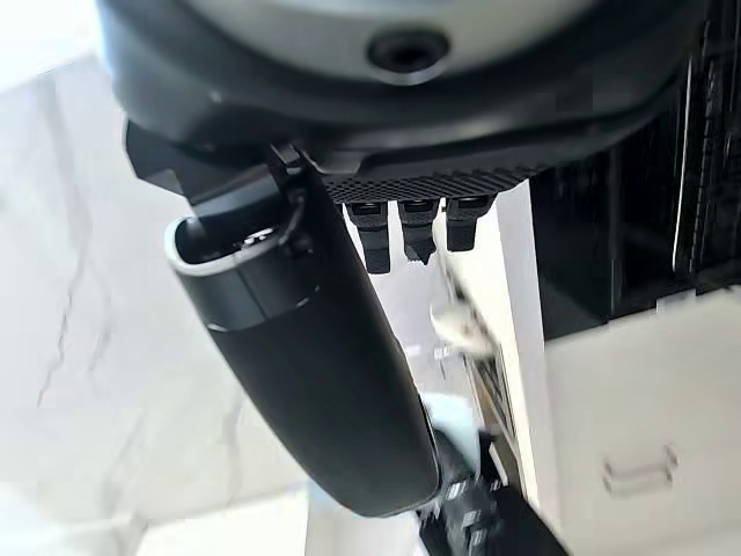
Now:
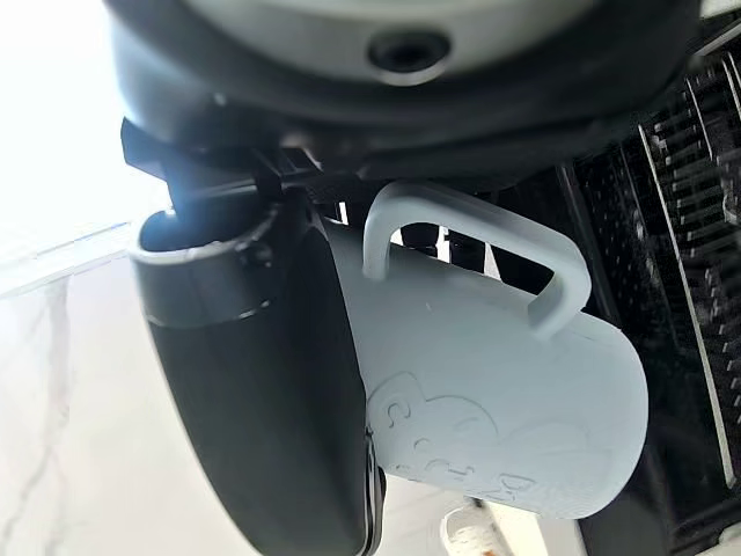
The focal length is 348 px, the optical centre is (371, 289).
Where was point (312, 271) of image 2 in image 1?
on the gripper
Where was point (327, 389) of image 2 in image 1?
on the gripper
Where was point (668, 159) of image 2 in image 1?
out of view
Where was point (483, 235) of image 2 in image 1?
moved
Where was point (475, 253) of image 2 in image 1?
moved
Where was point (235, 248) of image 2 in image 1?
moved
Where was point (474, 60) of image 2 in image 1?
on the gripper
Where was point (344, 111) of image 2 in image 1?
on the gripper
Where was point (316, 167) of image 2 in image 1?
on the gripper
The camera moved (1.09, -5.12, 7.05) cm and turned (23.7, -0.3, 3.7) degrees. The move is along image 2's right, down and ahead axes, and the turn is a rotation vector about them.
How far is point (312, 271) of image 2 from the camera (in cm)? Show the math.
Same point in image 1: it moves with the camera, so can't triangulate
Depth ≈ 6.6 cm
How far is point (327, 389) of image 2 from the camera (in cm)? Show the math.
Same point in image 1: it moves with the camera, so can't triangulate
Depth ≈ 7.0 cm
